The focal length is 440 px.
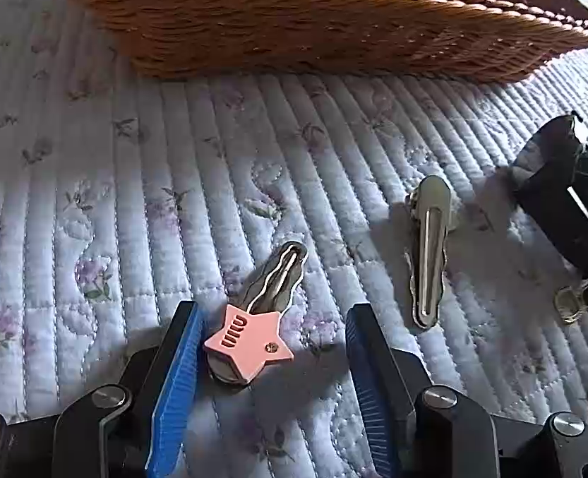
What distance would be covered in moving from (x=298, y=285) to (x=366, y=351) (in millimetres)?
45

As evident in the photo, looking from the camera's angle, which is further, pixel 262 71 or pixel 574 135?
pixel 262 71

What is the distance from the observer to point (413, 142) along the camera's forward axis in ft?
0.615

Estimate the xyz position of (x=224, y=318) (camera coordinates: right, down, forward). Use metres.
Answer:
(-0.021, 0.024, 0.129)

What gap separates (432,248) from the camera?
15.2 cm

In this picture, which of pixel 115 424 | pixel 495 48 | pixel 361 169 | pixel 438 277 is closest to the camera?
pixel 115 424

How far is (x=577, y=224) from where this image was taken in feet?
0.493

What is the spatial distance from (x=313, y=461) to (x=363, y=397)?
0.027 metres

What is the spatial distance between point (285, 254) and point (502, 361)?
8.6 cm

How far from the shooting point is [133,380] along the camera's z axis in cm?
8.7

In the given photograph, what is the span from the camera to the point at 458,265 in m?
0.155

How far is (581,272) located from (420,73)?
0.431ft

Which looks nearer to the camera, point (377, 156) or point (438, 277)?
point (438, 277)

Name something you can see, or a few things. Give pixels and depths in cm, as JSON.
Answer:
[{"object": "clip", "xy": [250, 335], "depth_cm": 12.1}, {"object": "pale lilac quilted bedspread", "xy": [21, 212], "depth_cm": 13.5}]

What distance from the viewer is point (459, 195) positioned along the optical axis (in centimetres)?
17.4

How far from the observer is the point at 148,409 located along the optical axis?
0.075m

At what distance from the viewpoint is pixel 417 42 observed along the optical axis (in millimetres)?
186

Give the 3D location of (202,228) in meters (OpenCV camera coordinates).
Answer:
(-0.031, -0.003, 0.146)
